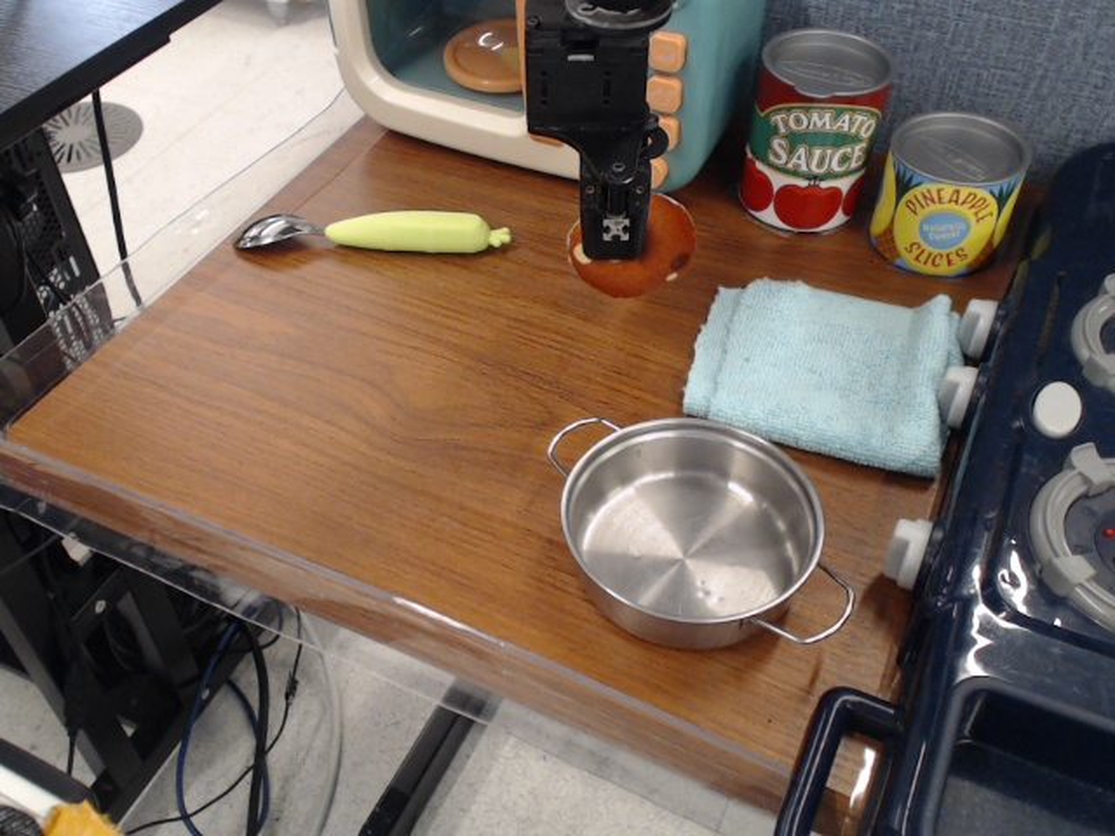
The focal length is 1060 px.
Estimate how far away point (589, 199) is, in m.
0.431
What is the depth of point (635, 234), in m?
0.447
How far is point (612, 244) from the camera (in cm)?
45.8
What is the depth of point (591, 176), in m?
0.423
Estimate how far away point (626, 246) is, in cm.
45.8
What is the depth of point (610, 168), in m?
0.401
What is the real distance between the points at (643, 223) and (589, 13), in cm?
8.7
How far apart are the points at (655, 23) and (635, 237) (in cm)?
9.0
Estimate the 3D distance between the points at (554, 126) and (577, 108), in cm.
1.2
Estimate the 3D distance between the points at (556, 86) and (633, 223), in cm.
7.0
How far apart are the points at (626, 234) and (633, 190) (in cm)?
2.5
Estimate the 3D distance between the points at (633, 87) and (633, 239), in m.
0.069
